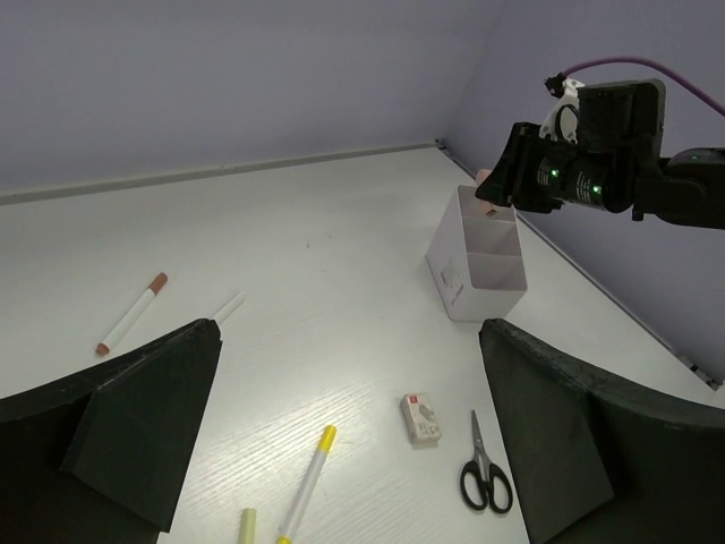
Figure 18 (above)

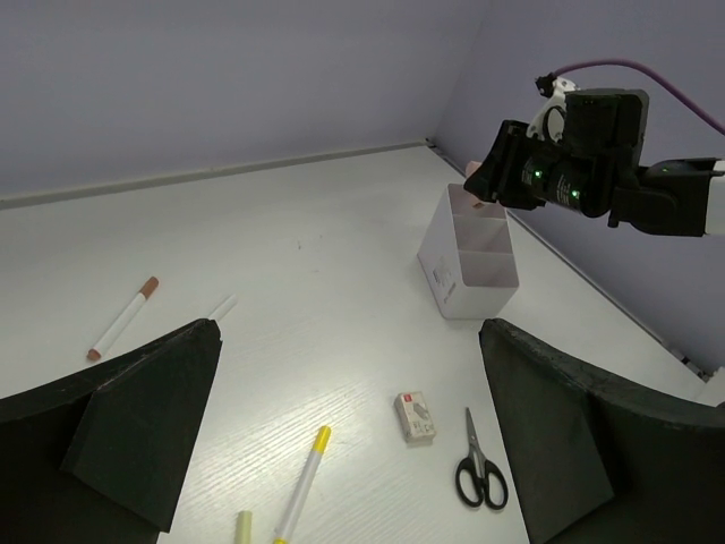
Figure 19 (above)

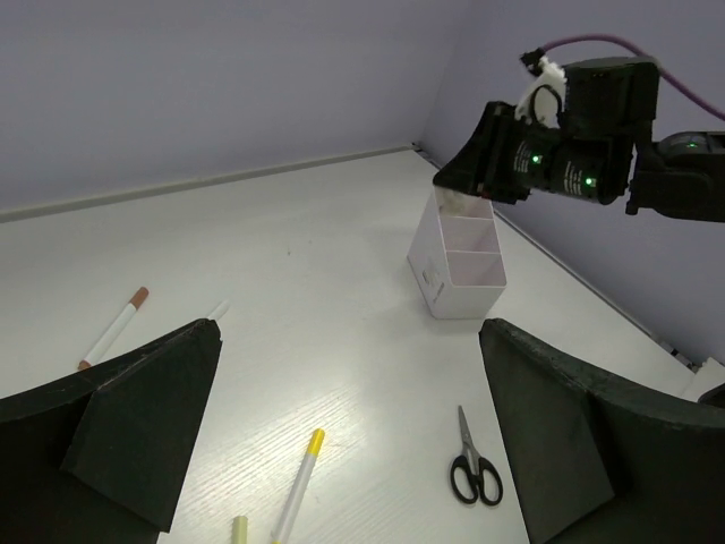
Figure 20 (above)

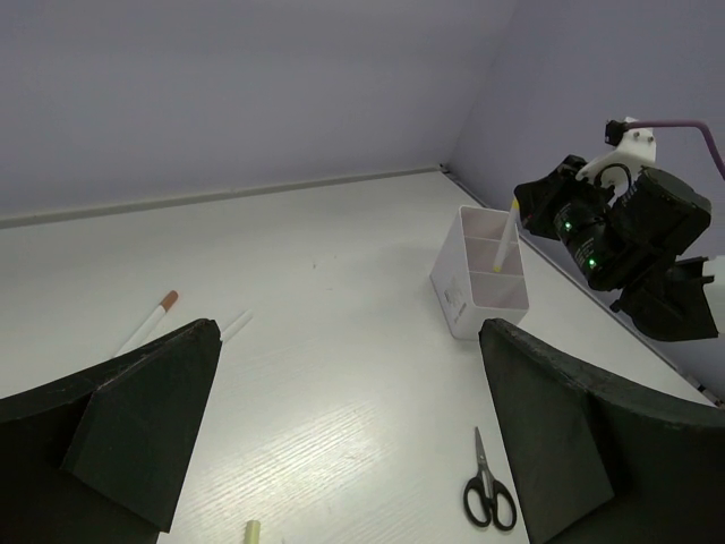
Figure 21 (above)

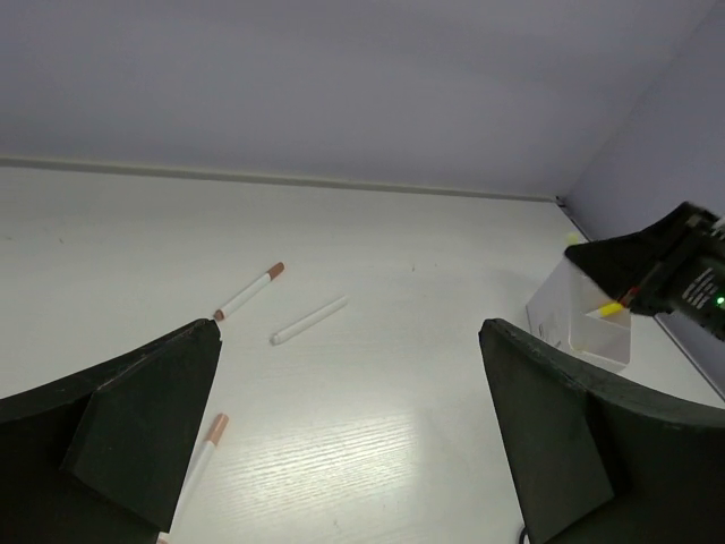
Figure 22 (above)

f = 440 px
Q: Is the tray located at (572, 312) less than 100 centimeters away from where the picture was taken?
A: yes
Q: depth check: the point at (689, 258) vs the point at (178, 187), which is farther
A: point at (178, 187)
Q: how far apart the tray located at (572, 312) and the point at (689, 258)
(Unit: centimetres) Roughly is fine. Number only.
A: 24
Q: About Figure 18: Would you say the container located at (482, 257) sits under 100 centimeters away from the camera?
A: yes
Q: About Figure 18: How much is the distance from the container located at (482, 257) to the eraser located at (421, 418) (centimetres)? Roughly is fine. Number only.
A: 24
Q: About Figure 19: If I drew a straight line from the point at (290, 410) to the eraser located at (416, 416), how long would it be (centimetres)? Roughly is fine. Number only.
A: 14
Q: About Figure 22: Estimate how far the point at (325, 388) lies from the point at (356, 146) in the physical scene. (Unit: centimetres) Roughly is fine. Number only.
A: 45
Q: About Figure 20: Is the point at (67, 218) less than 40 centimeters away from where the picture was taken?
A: no
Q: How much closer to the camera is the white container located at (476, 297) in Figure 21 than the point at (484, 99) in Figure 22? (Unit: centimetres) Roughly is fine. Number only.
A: 13
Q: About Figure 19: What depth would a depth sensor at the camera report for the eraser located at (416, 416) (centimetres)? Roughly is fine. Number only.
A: 50
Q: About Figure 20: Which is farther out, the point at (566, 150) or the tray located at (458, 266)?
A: tray located at (458, 266)
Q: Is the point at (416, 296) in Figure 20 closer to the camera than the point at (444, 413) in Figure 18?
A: no
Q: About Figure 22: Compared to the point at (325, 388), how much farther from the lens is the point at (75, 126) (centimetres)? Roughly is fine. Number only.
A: 11
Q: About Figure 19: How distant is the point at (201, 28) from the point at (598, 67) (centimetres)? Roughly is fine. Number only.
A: 64
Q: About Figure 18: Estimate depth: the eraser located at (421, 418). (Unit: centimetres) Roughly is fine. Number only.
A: 50
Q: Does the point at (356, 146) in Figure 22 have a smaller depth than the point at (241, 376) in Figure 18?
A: no
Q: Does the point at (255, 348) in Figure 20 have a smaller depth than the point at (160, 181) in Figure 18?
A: yes
